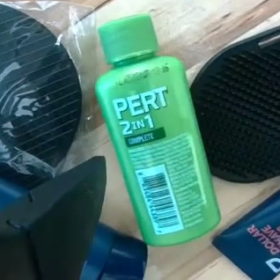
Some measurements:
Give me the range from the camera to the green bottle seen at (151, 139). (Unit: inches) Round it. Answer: 5in or so.
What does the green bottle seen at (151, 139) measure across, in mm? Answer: About 37mm, judging by the image.
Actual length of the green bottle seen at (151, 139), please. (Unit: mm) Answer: Maybe 96mm.
